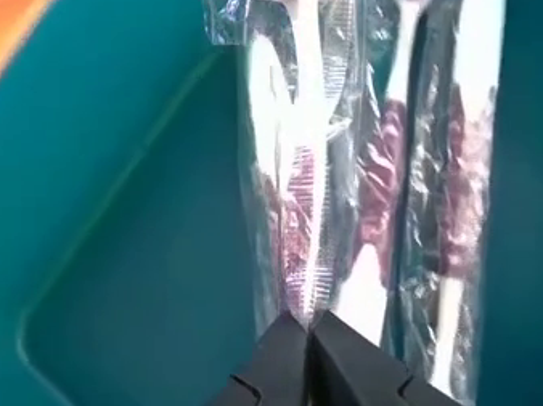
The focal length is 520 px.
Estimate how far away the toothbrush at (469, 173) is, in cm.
15.6
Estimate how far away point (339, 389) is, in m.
0.075
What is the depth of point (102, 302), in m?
0.186
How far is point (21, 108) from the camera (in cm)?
14.2
